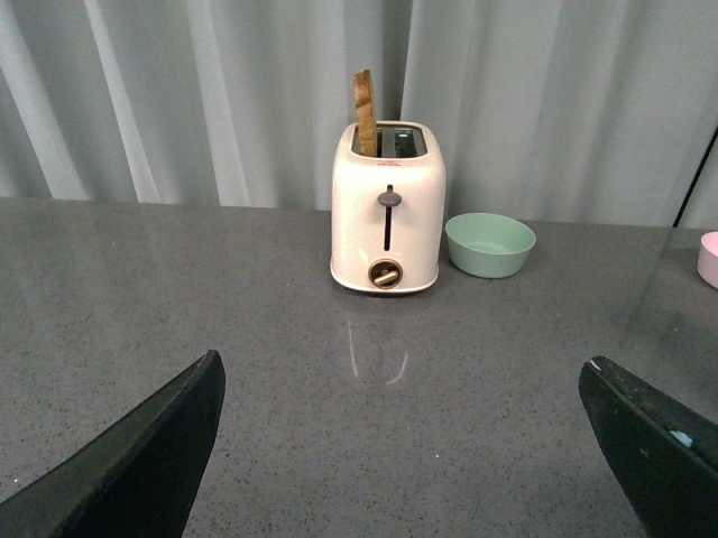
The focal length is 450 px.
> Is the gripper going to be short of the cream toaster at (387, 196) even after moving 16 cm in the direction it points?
Yes
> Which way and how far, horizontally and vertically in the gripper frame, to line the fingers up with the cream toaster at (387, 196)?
2.2 cm right / 9.2 cm down
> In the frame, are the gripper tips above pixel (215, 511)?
Yes
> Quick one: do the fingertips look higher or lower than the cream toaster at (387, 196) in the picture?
Lower
